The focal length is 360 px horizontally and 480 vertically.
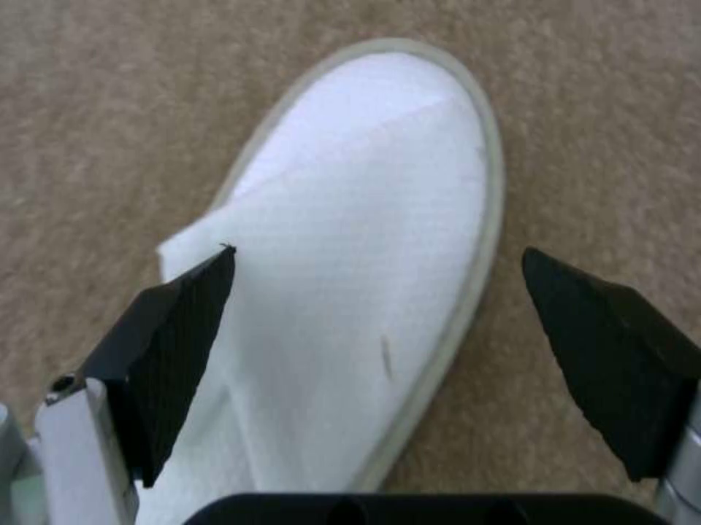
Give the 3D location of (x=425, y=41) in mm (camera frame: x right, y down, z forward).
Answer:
(33, -73, 153)

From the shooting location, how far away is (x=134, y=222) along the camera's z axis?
142 millimetres

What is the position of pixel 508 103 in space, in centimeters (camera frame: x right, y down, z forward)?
(6.5, -4.9, 14.3)

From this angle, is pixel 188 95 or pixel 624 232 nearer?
pixel 624 232

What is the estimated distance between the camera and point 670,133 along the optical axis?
129 mm

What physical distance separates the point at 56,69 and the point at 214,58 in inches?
3.18

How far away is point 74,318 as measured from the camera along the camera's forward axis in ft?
0.440

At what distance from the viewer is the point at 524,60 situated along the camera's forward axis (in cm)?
14.4

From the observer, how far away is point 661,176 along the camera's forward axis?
12.6 centimetres

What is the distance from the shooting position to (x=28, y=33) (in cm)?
17.6

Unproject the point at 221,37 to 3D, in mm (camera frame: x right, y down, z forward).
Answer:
(-60, -79, 162)

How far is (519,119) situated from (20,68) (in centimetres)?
23.5

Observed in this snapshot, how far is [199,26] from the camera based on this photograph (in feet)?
0.544

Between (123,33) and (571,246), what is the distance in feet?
0.700

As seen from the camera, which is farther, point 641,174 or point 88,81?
point 88,81

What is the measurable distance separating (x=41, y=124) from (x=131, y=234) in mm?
70

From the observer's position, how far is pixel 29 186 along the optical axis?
0.152 meters

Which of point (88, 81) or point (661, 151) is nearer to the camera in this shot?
point (661, 151)

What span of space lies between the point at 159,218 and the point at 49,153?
0.209ft

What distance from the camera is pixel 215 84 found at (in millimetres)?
156

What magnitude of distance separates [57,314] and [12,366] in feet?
0.067
